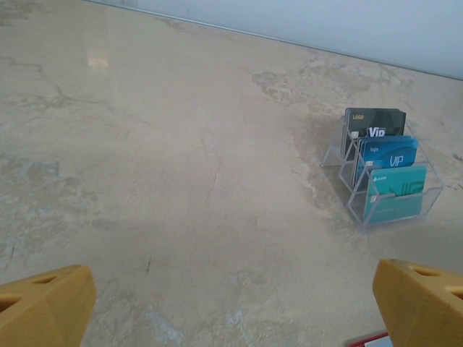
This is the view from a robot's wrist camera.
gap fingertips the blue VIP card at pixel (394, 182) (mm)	282
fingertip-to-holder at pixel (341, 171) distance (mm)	268
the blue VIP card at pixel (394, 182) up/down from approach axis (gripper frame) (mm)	74 down
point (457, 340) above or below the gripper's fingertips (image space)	below
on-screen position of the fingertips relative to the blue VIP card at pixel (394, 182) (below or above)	below
